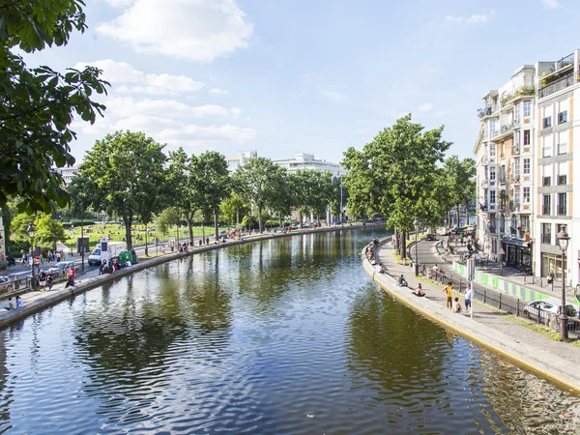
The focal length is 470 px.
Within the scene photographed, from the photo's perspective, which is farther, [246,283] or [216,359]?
[246,283]

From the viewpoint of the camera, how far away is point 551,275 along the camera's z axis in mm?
36812

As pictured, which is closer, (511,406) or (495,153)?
(511,406)

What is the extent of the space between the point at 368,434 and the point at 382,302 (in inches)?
795

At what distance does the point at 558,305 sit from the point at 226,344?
1765cm

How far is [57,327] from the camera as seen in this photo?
2842cm

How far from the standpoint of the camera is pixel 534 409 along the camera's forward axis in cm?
1611

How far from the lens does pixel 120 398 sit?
17.8m

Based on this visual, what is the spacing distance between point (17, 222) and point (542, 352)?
68041 mm

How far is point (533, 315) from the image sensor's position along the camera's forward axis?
25.9 meters

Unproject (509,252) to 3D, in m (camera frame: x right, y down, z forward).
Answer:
(23.75, 3.81, 51.03)

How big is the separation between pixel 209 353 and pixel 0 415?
8.91 meters

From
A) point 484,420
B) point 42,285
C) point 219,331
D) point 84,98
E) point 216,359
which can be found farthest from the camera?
point 42,285

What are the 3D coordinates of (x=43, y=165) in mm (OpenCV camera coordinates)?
(-4829, -1015, 9273)

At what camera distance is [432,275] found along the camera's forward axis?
41812 millimetres

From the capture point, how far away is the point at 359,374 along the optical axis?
784 inches

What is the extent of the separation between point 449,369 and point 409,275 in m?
24.9

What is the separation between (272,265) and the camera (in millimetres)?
57531

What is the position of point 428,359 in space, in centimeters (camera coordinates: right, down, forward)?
(637, 651, 2170)

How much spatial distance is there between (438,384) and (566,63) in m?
34.3

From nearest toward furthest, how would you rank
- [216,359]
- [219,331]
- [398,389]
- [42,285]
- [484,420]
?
[484,420] < [398,389] < [216,359] < [219,331] < [42,285]

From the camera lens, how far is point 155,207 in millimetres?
62250

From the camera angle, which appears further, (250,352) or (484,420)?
(250,352)
